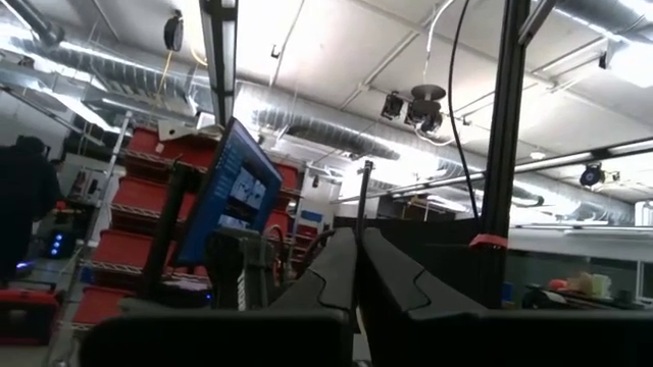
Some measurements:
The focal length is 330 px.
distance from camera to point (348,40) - 107 in
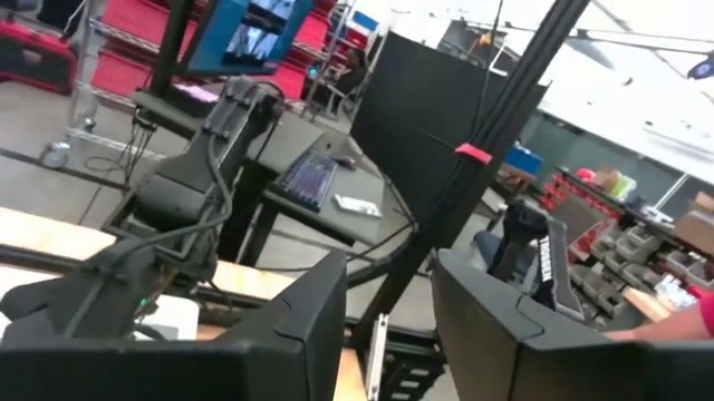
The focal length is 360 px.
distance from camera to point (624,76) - 177 in
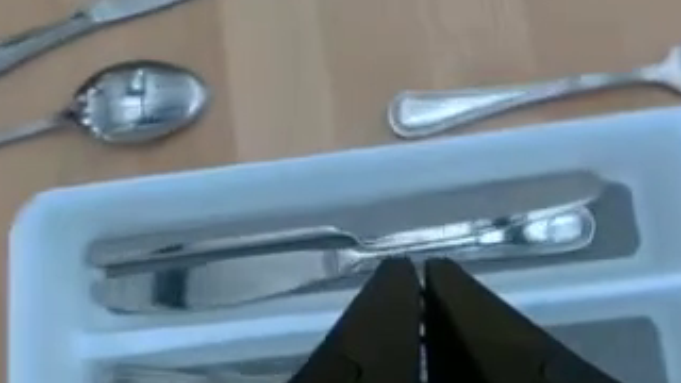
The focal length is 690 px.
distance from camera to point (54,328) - 11 in
